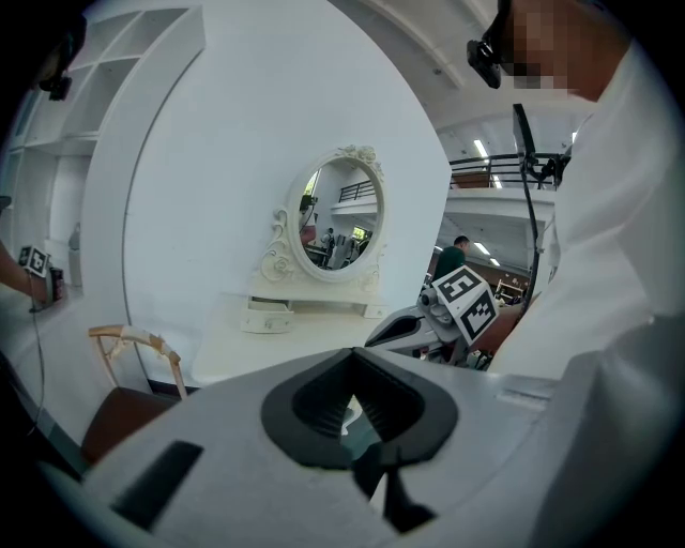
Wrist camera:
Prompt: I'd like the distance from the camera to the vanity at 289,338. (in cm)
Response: 54.0 centimeters

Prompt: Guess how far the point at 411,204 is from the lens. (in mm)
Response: 1133 millimeters

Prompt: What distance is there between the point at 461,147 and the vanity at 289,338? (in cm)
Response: 482.5 centimeters

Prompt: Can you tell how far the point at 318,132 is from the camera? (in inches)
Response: 25.7 inches

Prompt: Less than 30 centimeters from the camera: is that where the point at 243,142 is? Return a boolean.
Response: false

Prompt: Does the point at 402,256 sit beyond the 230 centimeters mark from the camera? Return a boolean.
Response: false

